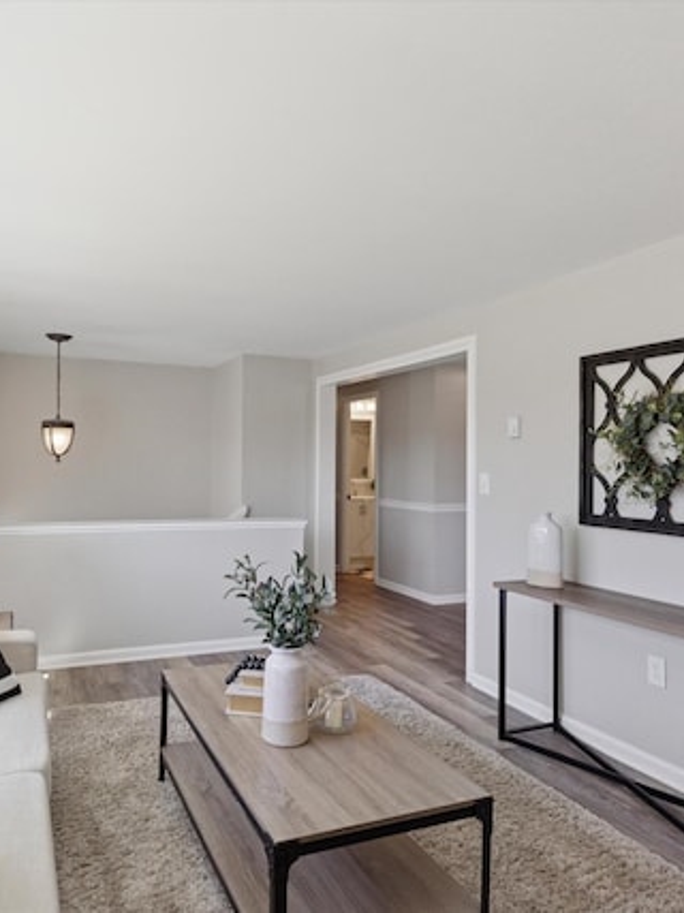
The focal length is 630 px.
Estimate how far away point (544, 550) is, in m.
3.102
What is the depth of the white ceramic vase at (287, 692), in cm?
193.6
